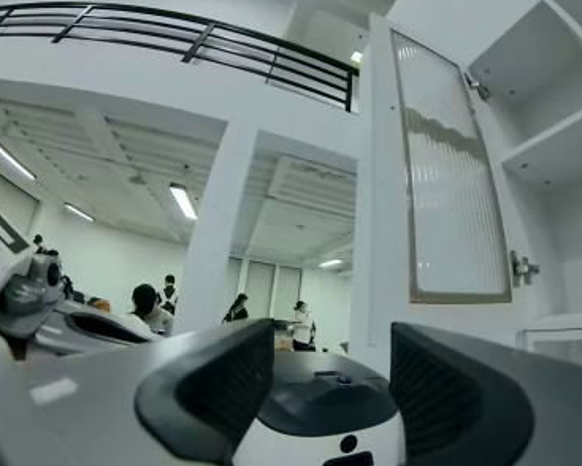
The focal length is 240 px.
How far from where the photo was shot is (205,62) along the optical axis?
179.4 centimetres

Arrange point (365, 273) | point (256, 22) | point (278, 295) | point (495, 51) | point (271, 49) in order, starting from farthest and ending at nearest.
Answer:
point (278, 295) → point (256, 22) → point (271, 49) → point (365, 273) → point (495, 51)

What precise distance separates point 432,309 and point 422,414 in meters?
0.194

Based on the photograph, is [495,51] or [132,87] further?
[132,87]

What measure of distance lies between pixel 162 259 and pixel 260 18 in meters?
5.344

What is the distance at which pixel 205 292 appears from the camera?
1252 mm

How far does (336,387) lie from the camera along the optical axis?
58.9cm

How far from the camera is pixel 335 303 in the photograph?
19.697 feet

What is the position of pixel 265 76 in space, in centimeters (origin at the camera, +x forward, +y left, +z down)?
(191.1, 26.8, -140.2)

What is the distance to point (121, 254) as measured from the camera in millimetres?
5311

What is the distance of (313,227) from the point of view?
3821mm

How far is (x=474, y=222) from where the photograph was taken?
0.957 ft

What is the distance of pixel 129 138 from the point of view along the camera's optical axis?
86.96 inches

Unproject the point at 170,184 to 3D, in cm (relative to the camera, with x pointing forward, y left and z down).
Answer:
(251.5, 133.9, -50.7)

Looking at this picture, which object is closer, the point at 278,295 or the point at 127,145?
the point at 127,145

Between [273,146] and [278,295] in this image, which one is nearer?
[273,146]

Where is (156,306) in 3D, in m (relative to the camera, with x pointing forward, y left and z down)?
(1.701, 1.014, 0.560)

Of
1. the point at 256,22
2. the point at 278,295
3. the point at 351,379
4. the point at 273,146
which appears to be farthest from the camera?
the point at 278,295

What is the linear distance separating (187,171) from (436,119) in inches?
112.84

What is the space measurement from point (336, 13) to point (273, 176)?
253.6 centimetres

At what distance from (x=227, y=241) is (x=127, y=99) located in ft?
4.124

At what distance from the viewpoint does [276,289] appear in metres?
6.010

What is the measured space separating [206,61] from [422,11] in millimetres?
1787
